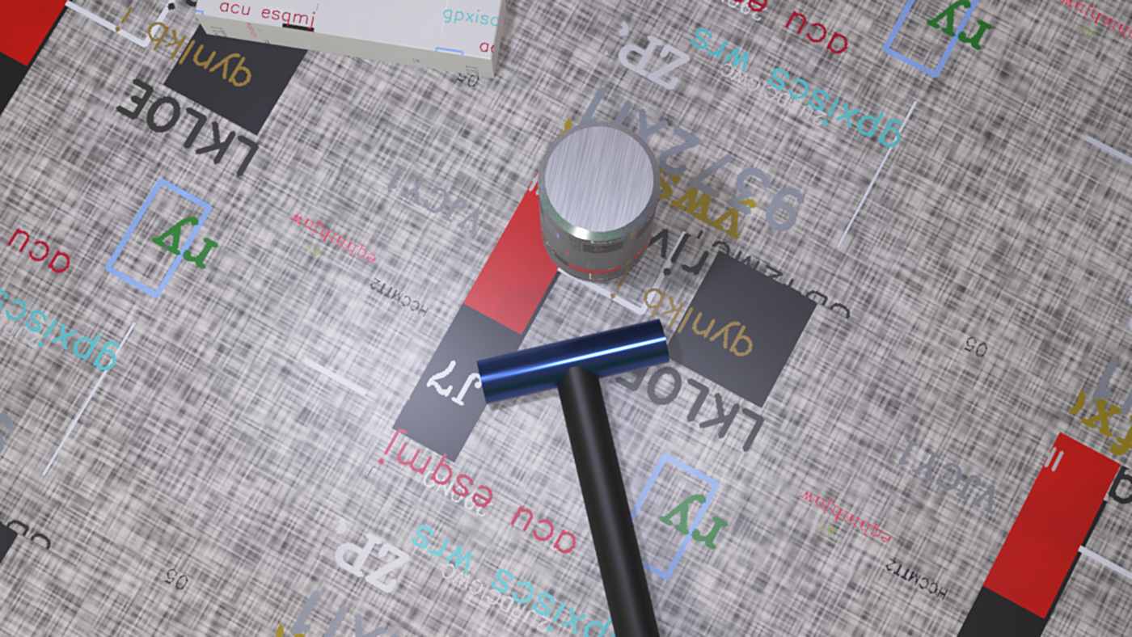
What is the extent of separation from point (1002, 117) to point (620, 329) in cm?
27.0

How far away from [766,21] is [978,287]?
0.21 metres

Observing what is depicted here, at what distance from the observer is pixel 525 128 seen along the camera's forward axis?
3.555 feet

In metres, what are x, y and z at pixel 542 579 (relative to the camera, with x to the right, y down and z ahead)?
(-0.013, 0.152, 1.037)

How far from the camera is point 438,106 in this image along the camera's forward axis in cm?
108.6

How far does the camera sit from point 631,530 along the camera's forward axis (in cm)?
102.2

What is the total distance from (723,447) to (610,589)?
109 mm

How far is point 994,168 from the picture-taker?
107.8cm

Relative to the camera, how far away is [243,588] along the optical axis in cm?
103.6

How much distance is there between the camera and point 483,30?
105.5 cm

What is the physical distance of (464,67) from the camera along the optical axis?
1076 mm

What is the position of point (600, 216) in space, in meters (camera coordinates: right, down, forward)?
(0.018, -0.054, 0.949)

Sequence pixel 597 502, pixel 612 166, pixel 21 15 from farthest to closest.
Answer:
pixel 21 15, pixel 597 502, pixel 612 166

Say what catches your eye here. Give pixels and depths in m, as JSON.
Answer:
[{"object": "hammer", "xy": [593, 445], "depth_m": 1.024}]

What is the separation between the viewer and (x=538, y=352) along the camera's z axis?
1036 mm

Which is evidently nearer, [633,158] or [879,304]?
[633,158]

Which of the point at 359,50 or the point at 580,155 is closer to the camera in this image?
the point at 580,155

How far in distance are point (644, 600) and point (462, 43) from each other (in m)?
0.34
